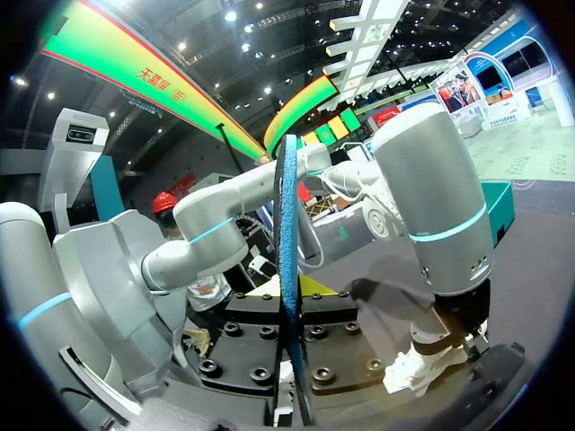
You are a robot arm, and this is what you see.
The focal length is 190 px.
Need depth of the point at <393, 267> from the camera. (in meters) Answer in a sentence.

The point at <393, 267> has a depth from the camera of 0.659 meters.

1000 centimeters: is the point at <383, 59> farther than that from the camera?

no

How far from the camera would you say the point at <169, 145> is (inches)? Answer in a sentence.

The camera sees the point at <169, 145> at a depth of 244.4 inches.

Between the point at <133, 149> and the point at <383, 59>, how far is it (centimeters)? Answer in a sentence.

The segment joining the point at <383, 59> and the point at <133, 149> has a length of 1074.3 centimeters.

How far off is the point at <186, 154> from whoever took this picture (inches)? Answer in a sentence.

The distance from the camera to the point at <186, 154> is 272.8 inches.

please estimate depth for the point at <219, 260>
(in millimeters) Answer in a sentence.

In this image, the depth of the point at <219, 260> is roughly 368 millimeters.

